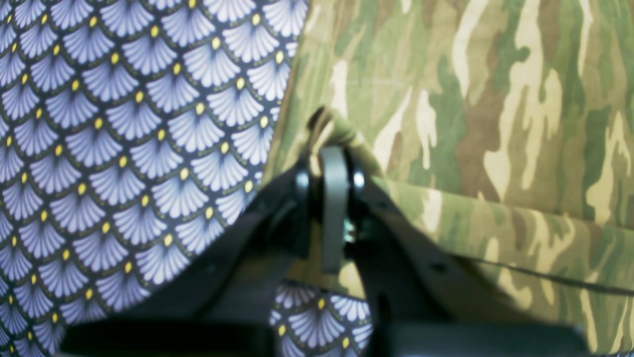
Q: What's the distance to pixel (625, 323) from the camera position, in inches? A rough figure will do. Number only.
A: 6
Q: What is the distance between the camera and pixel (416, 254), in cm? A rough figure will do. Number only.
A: 7
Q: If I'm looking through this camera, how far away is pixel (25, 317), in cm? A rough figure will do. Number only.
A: 16
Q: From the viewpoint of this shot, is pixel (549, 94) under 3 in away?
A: no
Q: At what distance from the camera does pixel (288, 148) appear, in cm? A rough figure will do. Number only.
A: 16
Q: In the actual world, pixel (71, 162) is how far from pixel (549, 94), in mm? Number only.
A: 300
